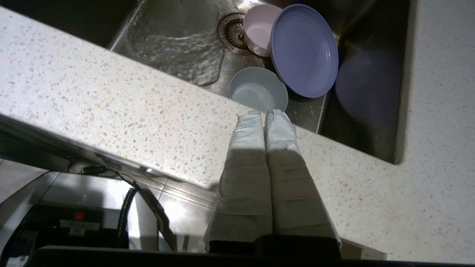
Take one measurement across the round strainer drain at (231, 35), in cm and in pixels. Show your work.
True span ≈ 6.2 cm
Opposite edges: (219, 38), (244, 33)
Span in the image = √((244 − 219)² + (38 − 33)²) = 25 px
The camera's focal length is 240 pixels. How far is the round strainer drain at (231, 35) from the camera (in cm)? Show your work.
Distance = focal length × true span ÷ span in the image = 240 × 6.2 ÷ 25 = 59.5 cm
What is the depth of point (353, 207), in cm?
24.9
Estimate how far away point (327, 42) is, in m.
0.547
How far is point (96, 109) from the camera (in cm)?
23.3
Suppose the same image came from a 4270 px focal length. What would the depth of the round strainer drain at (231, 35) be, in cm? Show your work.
Distance = focal length × true span ÷ span in the image = 4270 × 6.2 ÷ 25 = 1059.0 cm
